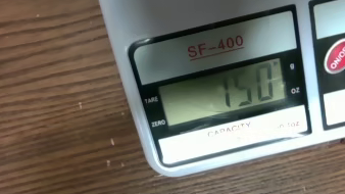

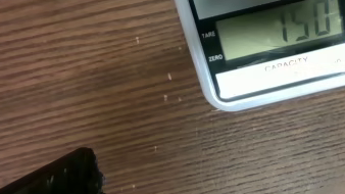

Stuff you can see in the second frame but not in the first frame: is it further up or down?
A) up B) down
B) down
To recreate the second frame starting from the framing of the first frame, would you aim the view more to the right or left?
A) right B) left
B) left
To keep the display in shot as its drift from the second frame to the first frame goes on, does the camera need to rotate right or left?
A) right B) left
B) left
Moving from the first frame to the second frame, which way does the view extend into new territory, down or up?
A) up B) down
B) down
